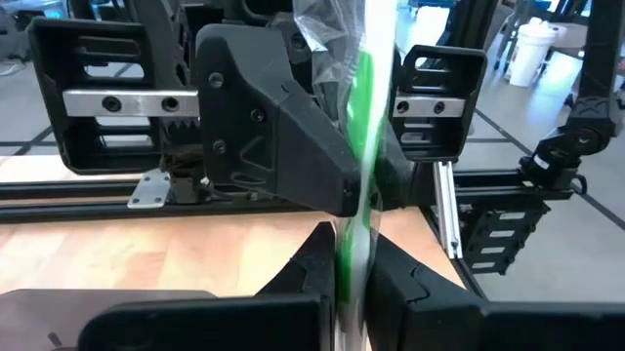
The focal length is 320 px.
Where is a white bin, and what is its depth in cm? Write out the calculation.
Location: (537, 34)
Opposite edges: (516, 46), (543, 61)
Size in the image = √((543 − 516)² + (61 − 46)²) = 31 px
True size ≈ 32.0 cm
Distance = focal length × true size / size in the image = 320 × 32.0 / 31 = 330.3 cm
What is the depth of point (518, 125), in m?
2.787
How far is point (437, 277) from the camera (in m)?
0.068
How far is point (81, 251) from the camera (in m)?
0.404
